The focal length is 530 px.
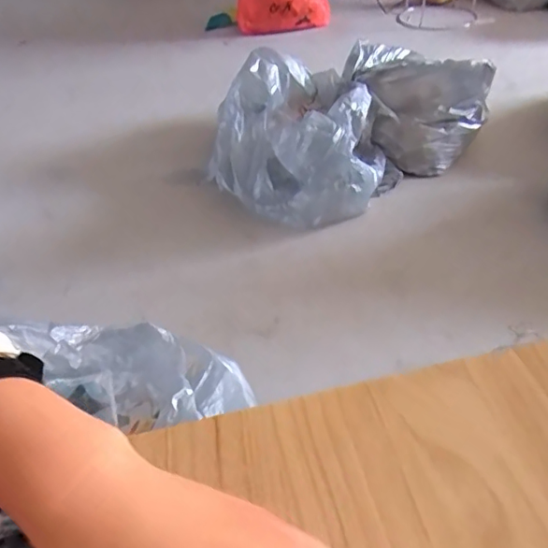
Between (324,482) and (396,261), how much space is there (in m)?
0.933

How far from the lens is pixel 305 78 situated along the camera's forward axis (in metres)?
1.528

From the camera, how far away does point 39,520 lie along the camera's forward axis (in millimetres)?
190

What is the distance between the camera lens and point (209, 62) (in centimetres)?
238.1

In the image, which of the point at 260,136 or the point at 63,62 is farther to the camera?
the point at 63,62

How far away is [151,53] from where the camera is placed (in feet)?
8.408

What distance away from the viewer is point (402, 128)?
138.3 centimetres

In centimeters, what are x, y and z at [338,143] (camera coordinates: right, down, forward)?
(14.2, -29.0, 117.9)

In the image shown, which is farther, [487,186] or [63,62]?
[63,62]

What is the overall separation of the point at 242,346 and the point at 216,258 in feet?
0.931

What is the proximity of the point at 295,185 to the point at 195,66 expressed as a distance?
1.384m

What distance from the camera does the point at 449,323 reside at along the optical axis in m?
1.016

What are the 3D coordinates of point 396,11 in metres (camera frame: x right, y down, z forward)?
(0.538, -1.156, 2.339)

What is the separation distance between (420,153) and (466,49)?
99.1 cm

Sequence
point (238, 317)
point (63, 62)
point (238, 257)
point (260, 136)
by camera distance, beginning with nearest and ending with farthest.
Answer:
point (238, 317) < point (238, 257) < point (260, 136) < point (63, 62)

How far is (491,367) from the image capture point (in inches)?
13.46

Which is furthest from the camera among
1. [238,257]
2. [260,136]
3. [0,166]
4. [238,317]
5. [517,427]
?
[0,166]

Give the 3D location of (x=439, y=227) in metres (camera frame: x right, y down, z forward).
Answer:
(0.397, -0.111, 1.269)

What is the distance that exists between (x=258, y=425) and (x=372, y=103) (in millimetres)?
1272

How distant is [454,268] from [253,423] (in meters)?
0.933

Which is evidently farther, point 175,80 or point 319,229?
point 175,80

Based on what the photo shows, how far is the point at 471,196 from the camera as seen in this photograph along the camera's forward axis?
132.2 centimetres

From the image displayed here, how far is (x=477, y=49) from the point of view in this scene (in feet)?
6.815
